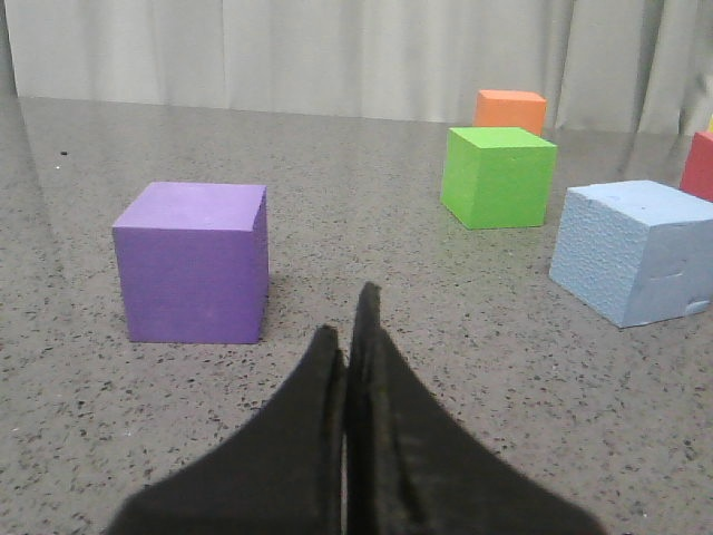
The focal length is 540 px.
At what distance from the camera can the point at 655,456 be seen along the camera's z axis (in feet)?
0.687

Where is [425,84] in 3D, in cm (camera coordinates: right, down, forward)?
(8.9, -21.0, 72.5)

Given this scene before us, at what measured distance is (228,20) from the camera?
704mm

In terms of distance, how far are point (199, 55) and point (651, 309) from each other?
24.82 inches

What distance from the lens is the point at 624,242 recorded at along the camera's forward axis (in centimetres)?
28.2

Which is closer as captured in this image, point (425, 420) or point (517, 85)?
point (425, 420)

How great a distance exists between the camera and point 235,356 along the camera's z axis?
0.253 metres

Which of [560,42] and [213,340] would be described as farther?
[560,42]

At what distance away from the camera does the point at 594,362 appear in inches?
10.30

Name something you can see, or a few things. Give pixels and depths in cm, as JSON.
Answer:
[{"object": "smooth purple cube", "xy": [195, 262], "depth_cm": 24.2}]

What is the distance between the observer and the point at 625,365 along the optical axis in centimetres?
26.2

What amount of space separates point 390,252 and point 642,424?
17.9 centimetres

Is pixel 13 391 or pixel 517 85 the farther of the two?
pixel 517 85

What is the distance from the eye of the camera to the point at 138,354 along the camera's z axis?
0.250 m

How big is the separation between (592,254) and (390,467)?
26.5cm

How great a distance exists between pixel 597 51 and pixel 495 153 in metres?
0.407

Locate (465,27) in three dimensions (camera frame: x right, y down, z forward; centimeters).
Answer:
(13.6, -27.2, 69.3)

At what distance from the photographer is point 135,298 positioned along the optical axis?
248 mm
